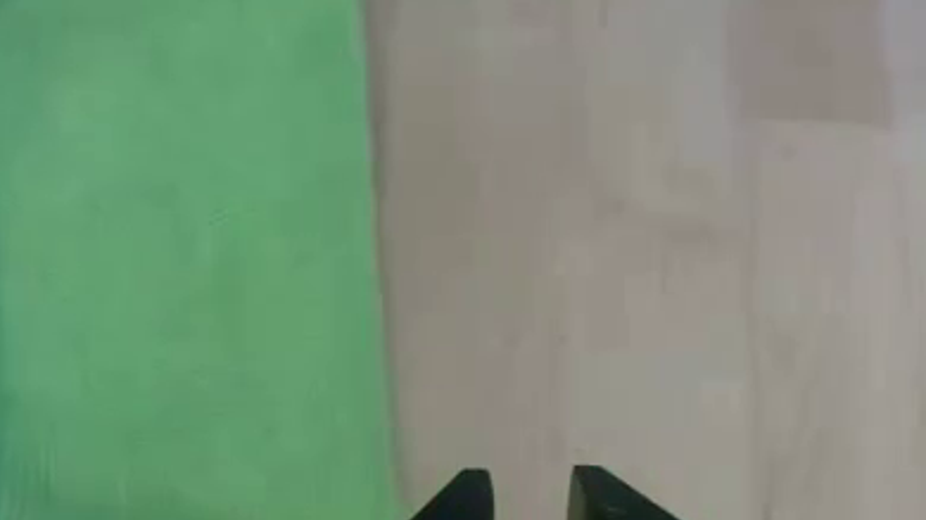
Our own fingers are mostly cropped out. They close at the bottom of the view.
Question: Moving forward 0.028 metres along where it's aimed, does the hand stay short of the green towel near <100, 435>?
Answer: Yes

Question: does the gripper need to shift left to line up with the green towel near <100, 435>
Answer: Yes

